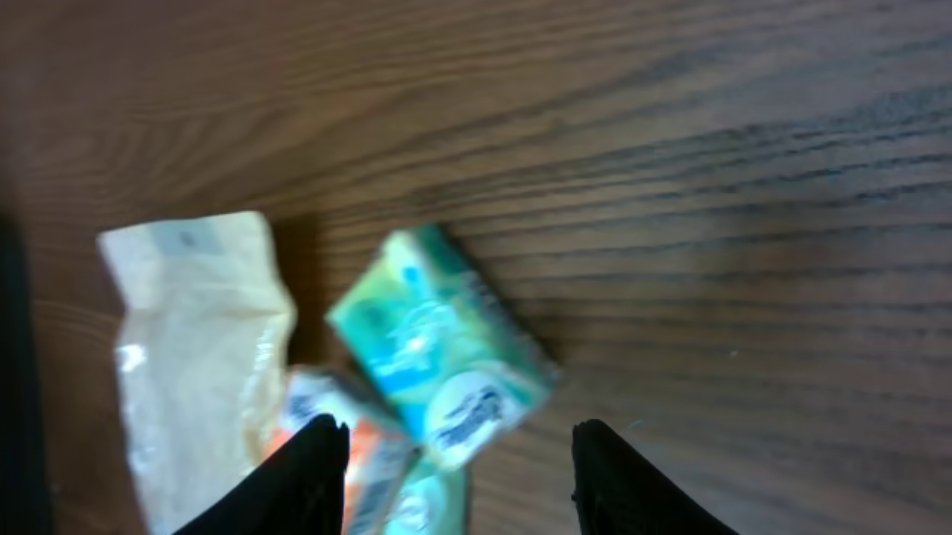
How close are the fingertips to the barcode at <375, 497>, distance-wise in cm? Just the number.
9.6
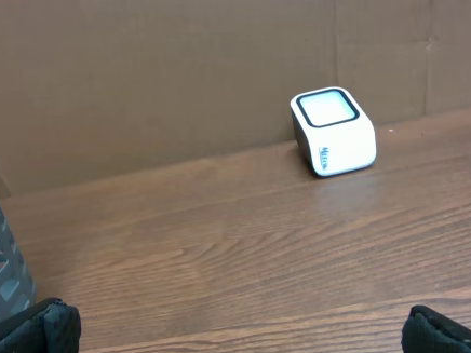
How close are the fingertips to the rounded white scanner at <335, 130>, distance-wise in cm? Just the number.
41.2
